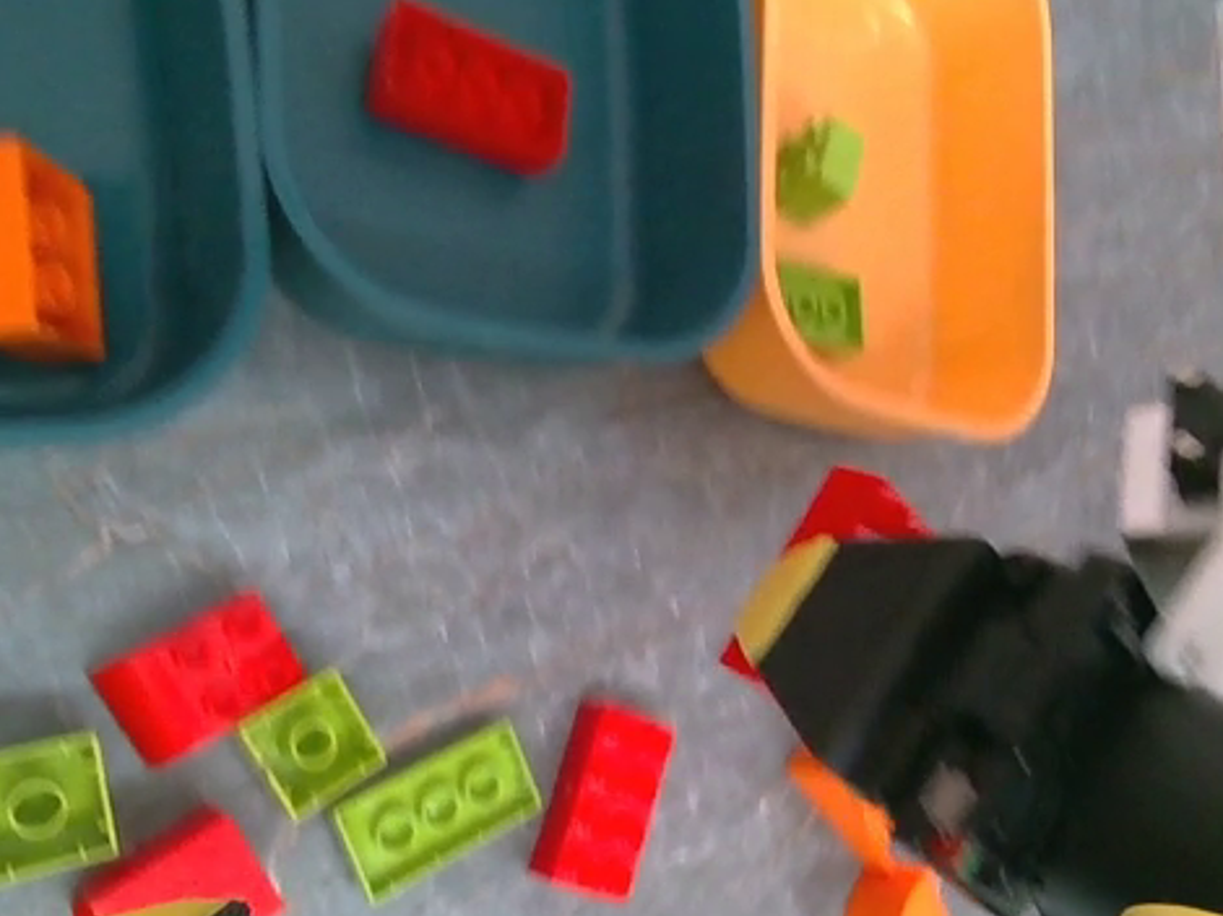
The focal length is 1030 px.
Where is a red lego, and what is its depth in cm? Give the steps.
Pixel: (448, 81)
Endpoints: (375, 50), (566, 127)
Size in pixels = sqrt((566 - 375)^2 + (127 - 50)^2) = 206 px
Actual size ≈ 6.6 cm
Distance = focal length * actual size / size in pixels = 1030 * 6.6 / 206 = 33.0 cm
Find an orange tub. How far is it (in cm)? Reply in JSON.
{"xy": [912, 42], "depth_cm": 49.4}
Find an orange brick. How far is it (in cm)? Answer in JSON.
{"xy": [19, 232], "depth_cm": 25.0}
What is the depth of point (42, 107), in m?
0.286
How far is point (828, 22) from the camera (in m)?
0.464
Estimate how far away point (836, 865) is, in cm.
43.7
